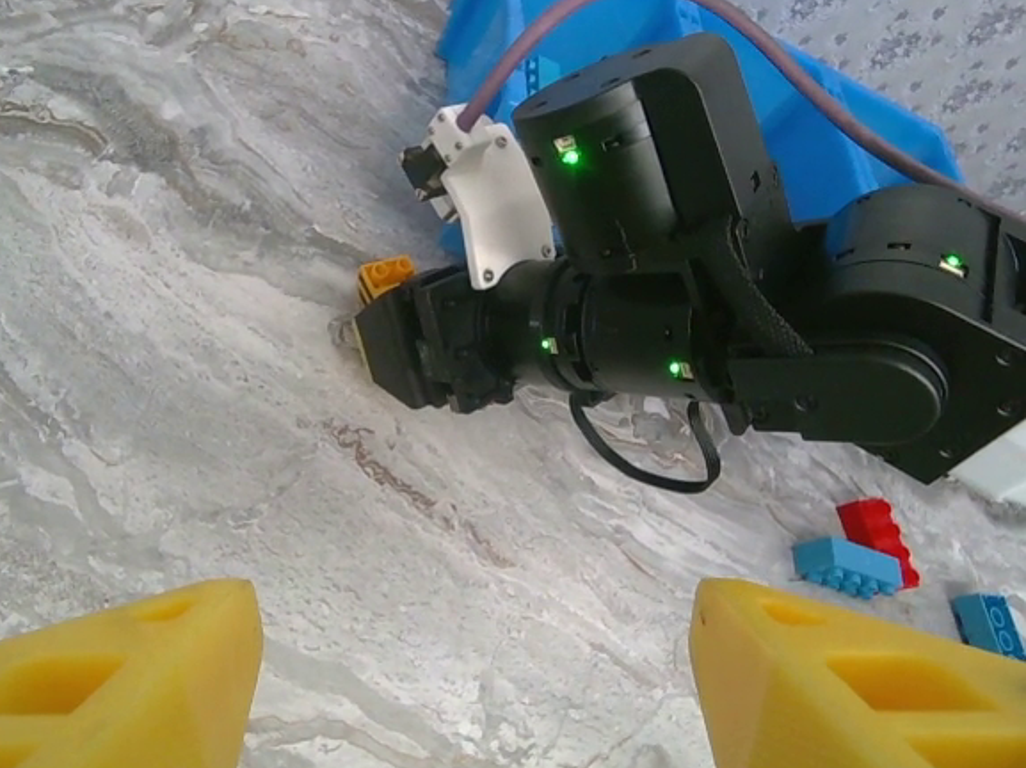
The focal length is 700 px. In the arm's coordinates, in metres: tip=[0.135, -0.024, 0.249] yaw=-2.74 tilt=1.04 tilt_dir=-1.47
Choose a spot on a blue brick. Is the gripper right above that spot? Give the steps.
Blue brick: pixel (841, 566)
Where the gripper would land: (208, 708)
Gap right in the image ≈ 0.366 m
Gap up in the image ≈ 0.088 m
Image right, in the arm's axes = (cos(yaw), sin(yaw)) = (cos(-2.74), sin(-2.74)) = (-0.920, -0.391)
Image up, in the arm's axes = (-sin(yaw), cos(yaw)) = (0.391, -0.920)
Move = gap right × image right + gap up × image up = 0.366 × (-0.920, -0.391) + 0.088 × (0.391, -0.920) = (-0.302, -0.224) m
Goal = tip + move = (0.135, -0.024) + (-0.302, -0.224) = (-0.167, -0.248) m
Length of the move = √((-0.302)² + (-0.224)²) = 0.376 m
Lined up (within 0.02 m)? 0.376 ≥ 0.02, so no
